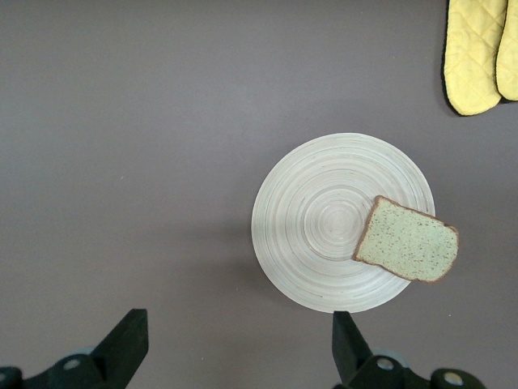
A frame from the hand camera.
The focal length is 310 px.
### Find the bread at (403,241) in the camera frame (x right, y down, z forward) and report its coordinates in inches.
(8.9, 2.7, 19.6)

